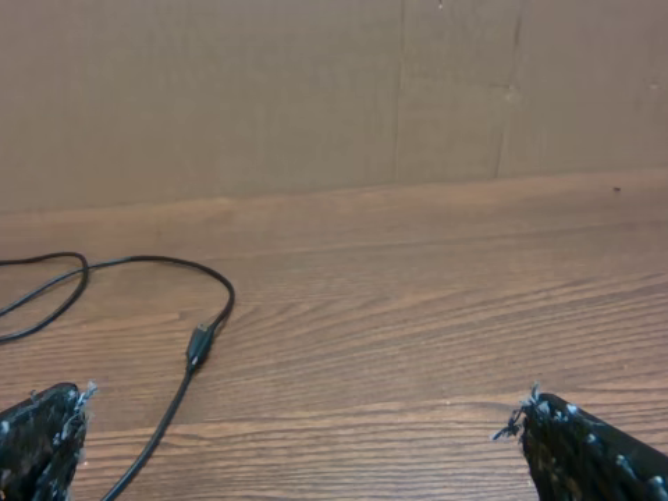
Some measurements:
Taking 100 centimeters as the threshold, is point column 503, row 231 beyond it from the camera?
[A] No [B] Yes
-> A
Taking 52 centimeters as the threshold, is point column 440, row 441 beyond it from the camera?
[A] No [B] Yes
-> A
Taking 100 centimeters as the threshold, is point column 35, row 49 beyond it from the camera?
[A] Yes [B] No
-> B
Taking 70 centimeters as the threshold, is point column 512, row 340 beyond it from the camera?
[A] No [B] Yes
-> A
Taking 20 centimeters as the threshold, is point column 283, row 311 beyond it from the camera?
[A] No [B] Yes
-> B
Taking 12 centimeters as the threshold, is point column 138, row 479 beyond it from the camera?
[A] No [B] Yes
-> B
